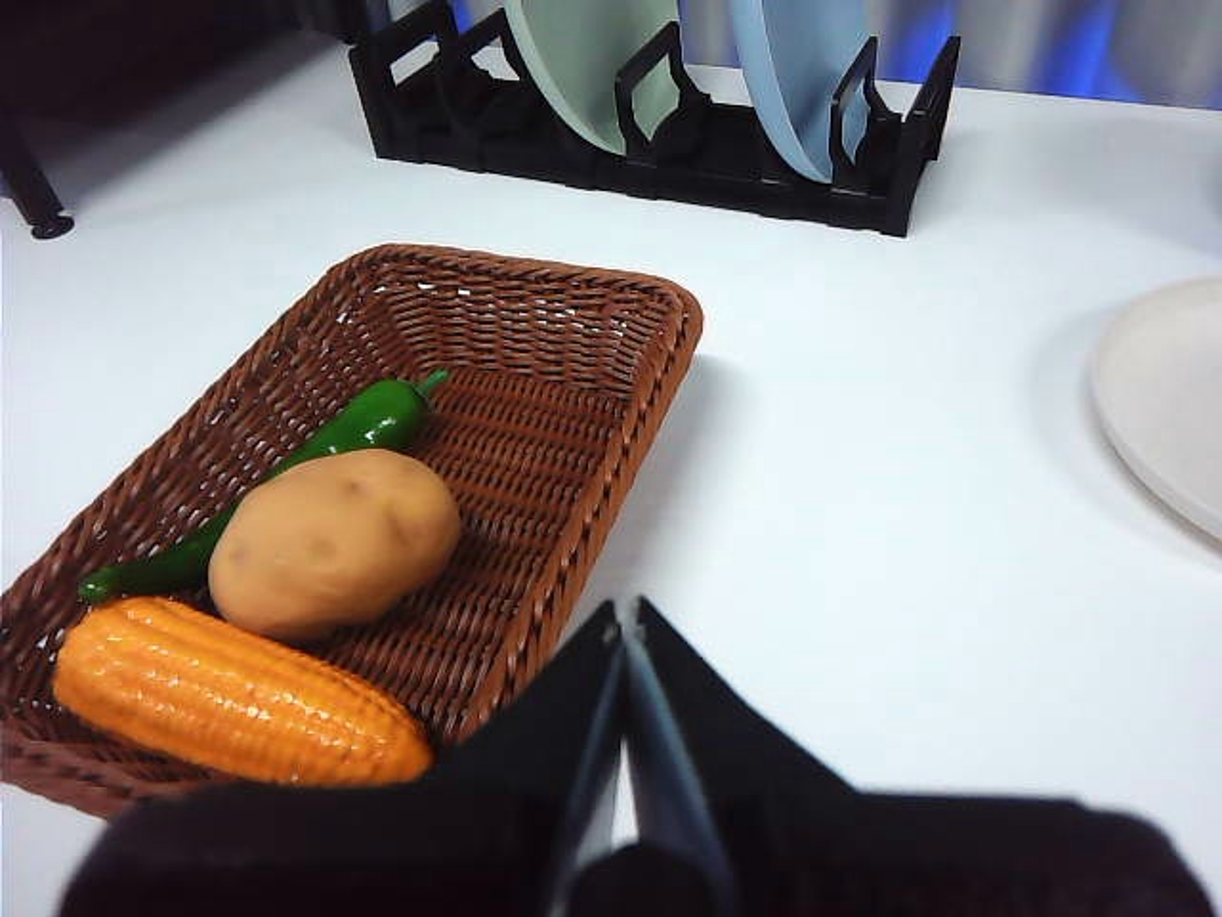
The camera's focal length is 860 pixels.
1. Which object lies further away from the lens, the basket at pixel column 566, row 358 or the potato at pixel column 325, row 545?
The basket.
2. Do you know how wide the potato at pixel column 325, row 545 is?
Around 8.8 centimetres.
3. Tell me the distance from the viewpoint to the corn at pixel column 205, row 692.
Around 27.7 centimetres.
